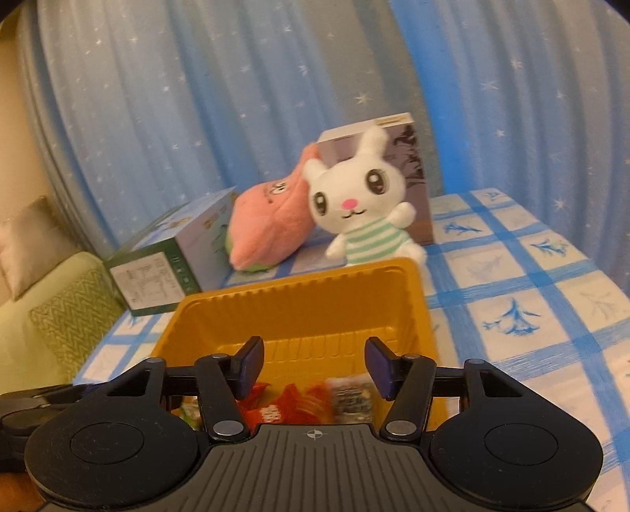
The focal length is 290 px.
(1) depth of the surface at (204, 309)
Tell me briefly.
Solution: Roughly 335 millimetres.
(2) is the surface at (115, 101) behind the surface at (375, 100) depth-wise
Solution: yes
(3) How far does the surface at (354, 182) lie from the point of view of this shot? Answer in a sentence.
Solution: The surface at (354, 182) sits about 322 millimetres away.
(4) What is the distance between the camera and the surface at (508, 55)? Tell me briefly.
Solution: About 342 millimetres.
(5) For this image, is the surface at (126, 255) less than 200 millimetres away from the camera?
Solution: no
(6) Would you say the surface at (138, 248) lies more than 800 millimetres from where the camera is?
Solution: no
(7) What's the 3D distance the surface at (354, 182) to the surface at (204, 309)? Answer in a sentence.
Solution: That's roughly 230 millimetres.
